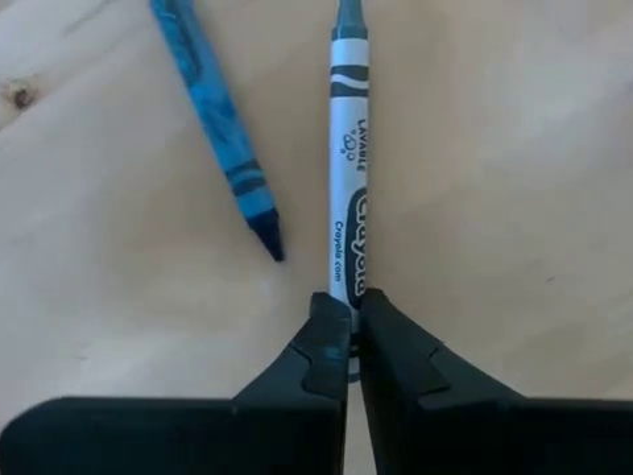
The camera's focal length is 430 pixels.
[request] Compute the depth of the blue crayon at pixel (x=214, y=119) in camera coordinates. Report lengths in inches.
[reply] 3.2 in
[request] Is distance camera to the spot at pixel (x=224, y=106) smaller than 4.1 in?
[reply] Yes
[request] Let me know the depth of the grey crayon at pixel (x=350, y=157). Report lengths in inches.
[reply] 3.3 in
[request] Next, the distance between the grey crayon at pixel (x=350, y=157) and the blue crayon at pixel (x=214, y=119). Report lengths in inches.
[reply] 1.1 in
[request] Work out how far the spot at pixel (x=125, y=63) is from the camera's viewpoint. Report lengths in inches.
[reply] 3.3 in
